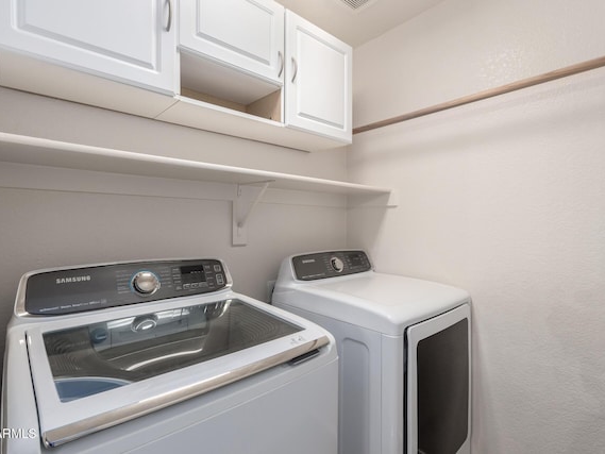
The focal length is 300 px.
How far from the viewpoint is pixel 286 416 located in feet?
2.55

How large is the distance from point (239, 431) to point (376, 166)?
171cm

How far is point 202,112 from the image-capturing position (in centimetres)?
129

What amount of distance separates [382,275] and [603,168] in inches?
42.6

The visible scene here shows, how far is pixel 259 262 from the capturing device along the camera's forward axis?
5.72ft

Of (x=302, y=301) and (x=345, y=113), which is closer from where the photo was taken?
(x=302, y=301)

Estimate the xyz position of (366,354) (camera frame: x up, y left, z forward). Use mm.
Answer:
(-477, -239, 1124)

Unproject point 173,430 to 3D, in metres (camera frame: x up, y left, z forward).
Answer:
(-0.40, 0.25, 0.59)

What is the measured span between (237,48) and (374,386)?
4.71ft

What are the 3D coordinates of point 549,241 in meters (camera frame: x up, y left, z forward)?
(-0.07, -1.08, 1.32)

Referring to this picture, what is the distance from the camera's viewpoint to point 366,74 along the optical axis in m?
2.09

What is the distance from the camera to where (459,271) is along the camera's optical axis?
1.60 meters

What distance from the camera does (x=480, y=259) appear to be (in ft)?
5.01

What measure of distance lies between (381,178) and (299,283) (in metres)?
0.94

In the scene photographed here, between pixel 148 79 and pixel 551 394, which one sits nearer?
pixel 148 79

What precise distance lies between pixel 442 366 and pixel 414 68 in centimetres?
164

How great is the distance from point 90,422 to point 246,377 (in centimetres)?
31

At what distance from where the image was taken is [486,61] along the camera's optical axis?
4.97 feet

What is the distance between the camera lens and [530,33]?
1.38m

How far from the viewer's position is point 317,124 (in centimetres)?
158

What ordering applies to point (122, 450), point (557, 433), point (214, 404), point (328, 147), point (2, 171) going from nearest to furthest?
1. point (122, 450)
2. point (214, 404)
3. point (2, 171)
4. point (557, 433)
5. point (328, 147)

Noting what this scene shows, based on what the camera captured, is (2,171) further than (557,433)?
No

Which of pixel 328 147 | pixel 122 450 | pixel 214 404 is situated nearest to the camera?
pixel 122 450
